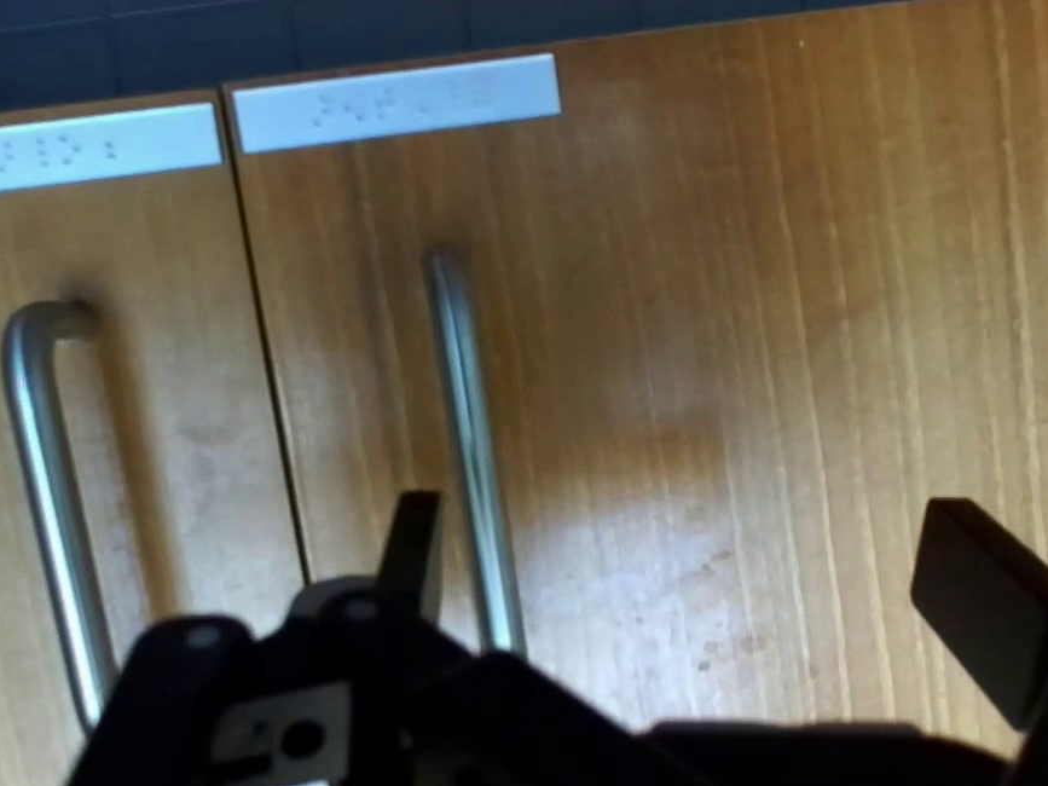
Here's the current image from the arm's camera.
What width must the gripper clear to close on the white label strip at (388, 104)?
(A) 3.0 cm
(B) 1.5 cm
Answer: B
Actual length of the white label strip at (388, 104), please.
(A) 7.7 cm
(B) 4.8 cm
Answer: A
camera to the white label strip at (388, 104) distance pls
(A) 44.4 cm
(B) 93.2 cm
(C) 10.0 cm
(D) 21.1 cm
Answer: D
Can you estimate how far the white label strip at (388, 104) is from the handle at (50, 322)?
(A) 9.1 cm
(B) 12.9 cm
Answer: A
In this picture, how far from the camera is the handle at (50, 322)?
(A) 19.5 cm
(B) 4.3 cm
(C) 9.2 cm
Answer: A
